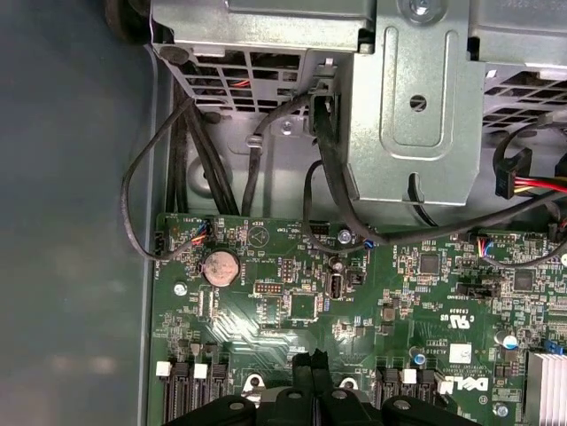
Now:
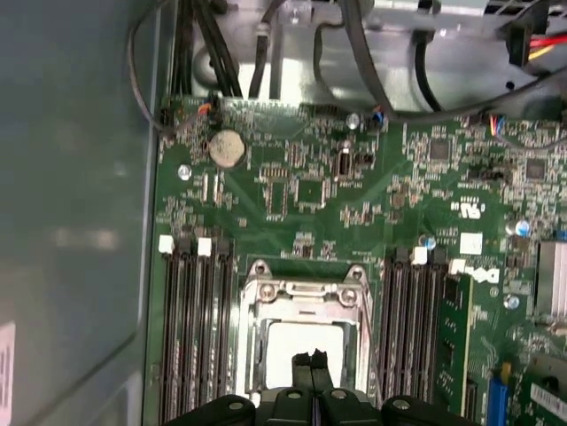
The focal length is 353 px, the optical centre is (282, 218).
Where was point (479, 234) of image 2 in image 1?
[468, 345]
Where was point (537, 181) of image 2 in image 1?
[525, 291]
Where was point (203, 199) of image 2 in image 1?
[199, 314]
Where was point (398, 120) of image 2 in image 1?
[387, 243]
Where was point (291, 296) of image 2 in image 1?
hidden
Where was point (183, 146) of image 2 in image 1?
[179, 263]
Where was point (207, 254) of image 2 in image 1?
[203, 377]
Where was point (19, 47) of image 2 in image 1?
[18, 285]
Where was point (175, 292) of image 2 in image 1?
[173, 406]
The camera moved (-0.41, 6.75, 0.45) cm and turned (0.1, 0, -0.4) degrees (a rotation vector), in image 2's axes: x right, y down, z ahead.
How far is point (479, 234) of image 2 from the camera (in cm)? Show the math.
In image 1: (468, 345)
Lens distortion: small
Without the rotation = (468, 345) rotated by (-0.1, 0, 0.4) degrees = (467, 347)
Disparity in y = 347 - 234 = 113 px
Pixels from centre = 347 - 218 = 129 px
Depth = (focal length × move down - pixels from centre × move ahead) / disparity = (353 × 6.75 - 129 × 0.45) / 113 = (2382.75 - 58.05) / 113 = 2324.7 / 113 = 20.6 cm
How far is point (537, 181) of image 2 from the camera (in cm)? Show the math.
In image 1: (525, 291)
Lens distortion: small
Without the rotation = (525, 291) rotated by (-0.1, 0, 0.4) degrees = (525, 293)
Disparity in y = 293 - 181 = 112 px
Pixels from centre = 293 - 218 = 75 px
Depth = (focal length × move down - pixels from centre × move ahead) / disparity = (353 × 6.75 - 75 × 0.45) / 112 = (2382.75 - 33.75) / 112 = 2349 / 112 = 21.0 cm
